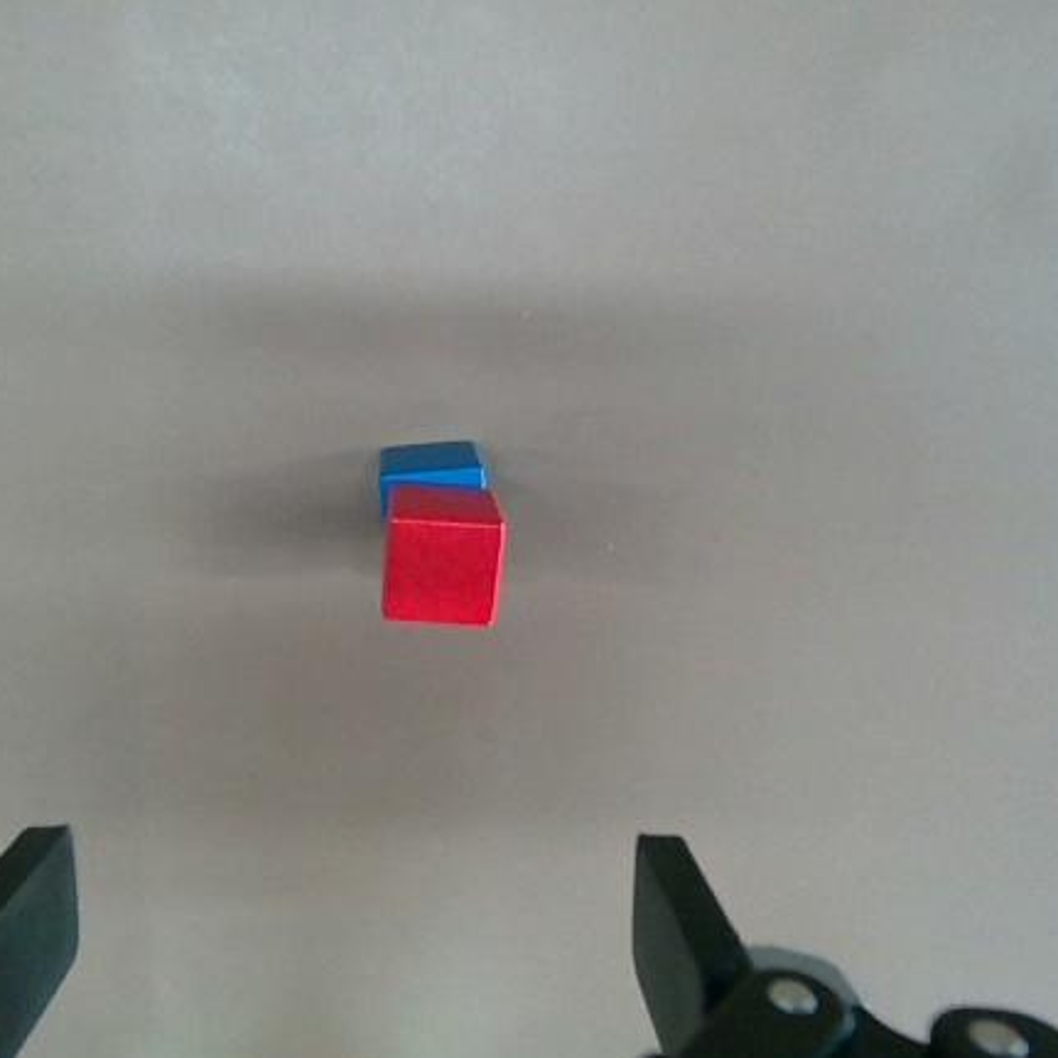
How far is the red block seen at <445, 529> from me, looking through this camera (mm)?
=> 400mm
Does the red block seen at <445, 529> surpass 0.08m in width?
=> no
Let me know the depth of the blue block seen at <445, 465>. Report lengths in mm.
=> 454mm
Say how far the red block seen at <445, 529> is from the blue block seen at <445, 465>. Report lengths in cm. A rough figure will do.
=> 6cm
